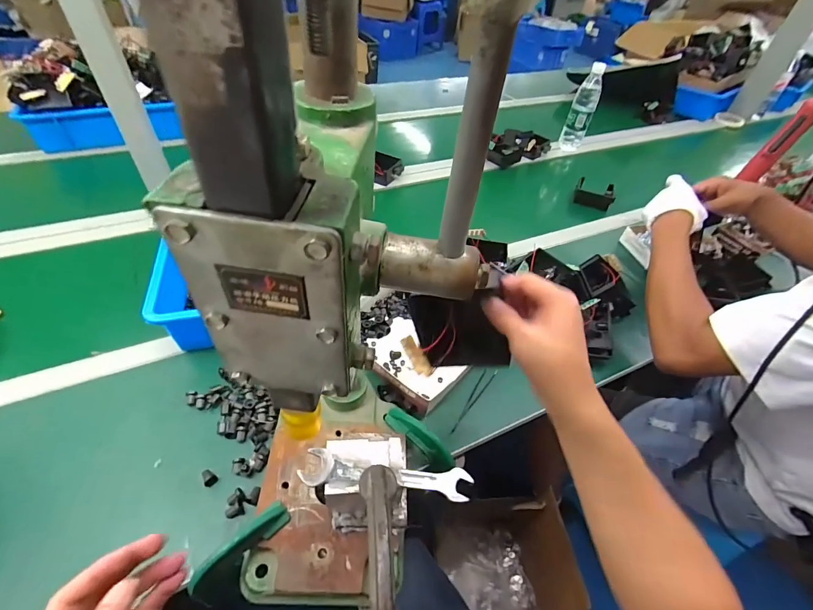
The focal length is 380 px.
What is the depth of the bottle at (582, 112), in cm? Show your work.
Edge pixels: (602, 62), (565, 151)
Actual size across the view: about 28.0 cm
Size in pixels = sqrt((602 - 565)^2 + (151 - 62)^2) = 96 px
Depth = focal length * actual size / size in pixels = 380 * 28.0 / 96 = 110.8 cm
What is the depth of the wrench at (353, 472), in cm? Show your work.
Edge pixels: (297, 473), (469, 499)
Actual size across the view: about 16.4 cm
Size in pixels = sqrt((469 - 297)^2 + (499 - 473)^2) = 174 px
Depth = focal length * actual size / size in pixels = 380 * 16.4 / 174 = 35.8 cm
